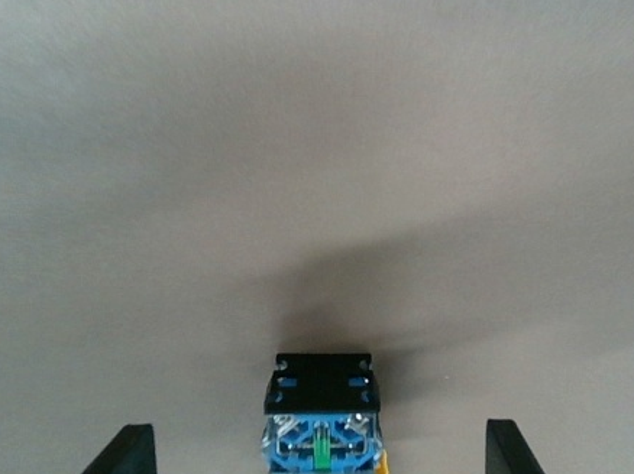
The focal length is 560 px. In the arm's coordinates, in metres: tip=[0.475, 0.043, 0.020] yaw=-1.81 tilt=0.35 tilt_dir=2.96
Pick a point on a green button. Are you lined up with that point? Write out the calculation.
Green button: pixel (322, 448)
Going straight down, the gripper lands at: (324, 422)
Error right in the picture ≈ -0.001 m
Error up in the picture ≈ -0.009 m
Picture right, in the arm's axes = (cos(yaw), sin(yaw)) = (cos(-1.81), sin(-1.81)) = (-0.237, -0.972)
Picture up, in the arm's axes = (-sin(yaw), cos(yaw)) = (0.972, -0.237)
Move = error right · picture right + error up · picture up = -0.001 · (-0.237, -0.972) + (-0.009) · (0.972, -0.237) = (-0.009, 0.003) m
New position = tip + move = (0.475, 0.043) + (-0.009, 0.003) = (0.466, 0.046) m
Distance to move = √((-0.009)² + 0.003²) = 0.009 m
Lined up (within 0.02 m)? 0.009 < 0.02, so yes
